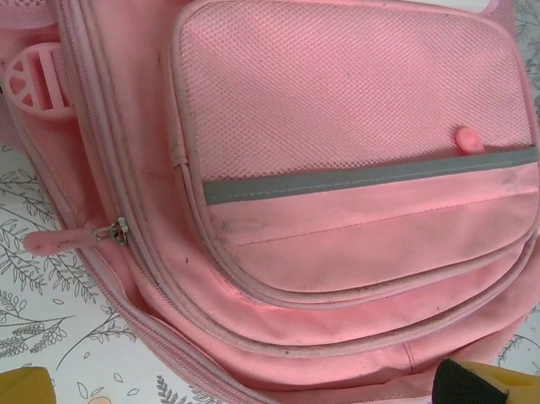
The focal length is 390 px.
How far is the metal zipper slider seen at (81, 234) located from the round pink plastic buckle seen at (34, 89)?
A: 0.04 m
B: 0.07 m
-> B: 0.07 m
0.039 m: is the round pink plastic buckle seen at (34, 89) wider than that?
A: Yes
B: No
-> B: No
